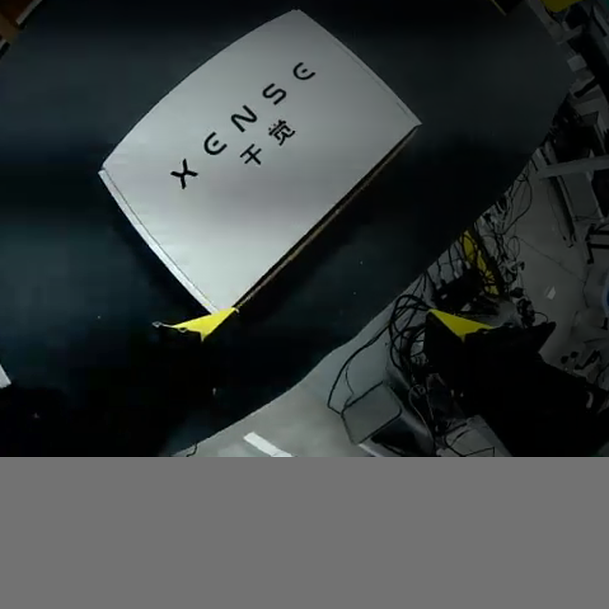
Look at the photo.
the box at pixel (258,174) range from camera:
16 cm
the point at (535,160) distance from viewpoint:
108 cm
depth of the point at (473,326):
8 cm
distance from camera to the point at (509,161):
23 cm
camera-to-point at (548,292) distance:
116 cm
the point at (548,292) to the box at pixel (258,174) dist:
193 cm
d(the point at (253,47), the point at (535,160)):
166 cm
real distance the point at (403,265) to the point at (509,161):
18 cm
